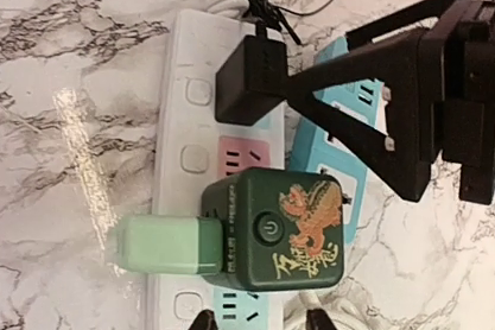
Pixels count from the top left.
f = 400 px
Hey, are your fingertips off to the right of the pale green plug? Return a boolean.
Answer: True
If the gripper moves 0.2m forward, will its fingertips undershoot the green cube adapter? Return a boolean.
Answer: False
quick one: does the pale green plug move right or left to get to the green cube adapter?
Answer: Right
